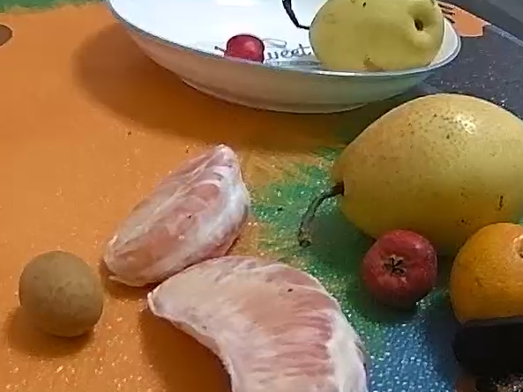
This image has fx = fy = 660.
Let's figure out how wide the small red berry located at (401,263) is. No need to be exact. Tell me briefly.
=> Around 26 mm, I'd say.
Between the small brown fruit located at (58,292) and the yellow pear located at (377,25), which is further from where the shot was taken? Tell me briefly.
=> The yellow pear sits farther back.
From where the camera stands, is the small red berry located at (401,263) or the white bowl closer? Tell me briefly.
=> It's the small red berry.
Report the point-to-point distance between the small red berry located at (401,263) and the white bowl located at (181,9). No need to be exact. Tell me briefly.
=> 250 mm
